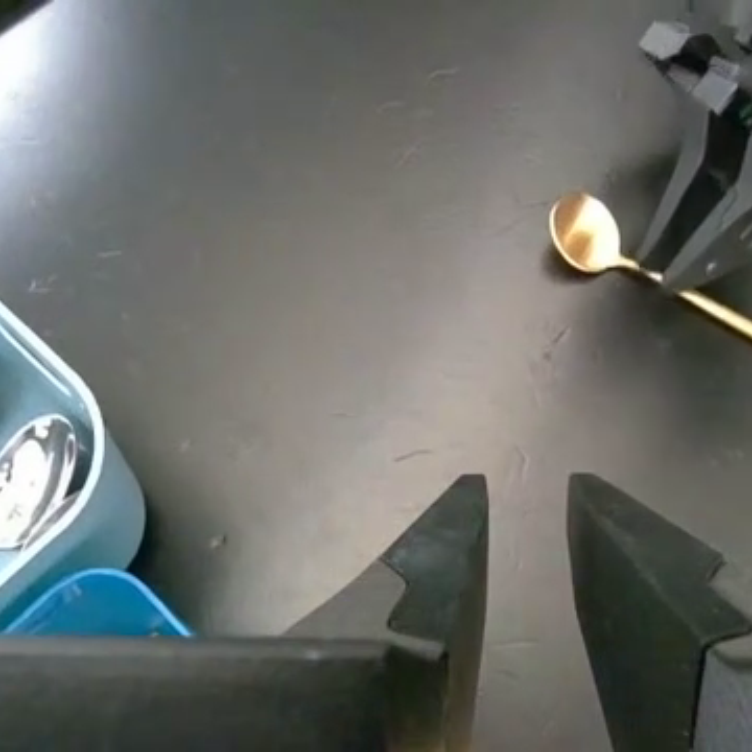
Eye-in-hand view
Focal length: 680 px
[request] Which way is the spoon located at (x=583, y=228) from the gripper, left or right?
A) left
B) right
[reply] B)
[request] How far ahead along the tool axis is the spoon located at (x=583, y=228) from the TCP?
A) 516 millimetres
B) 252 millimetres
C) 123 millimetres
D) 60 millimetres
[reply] B)
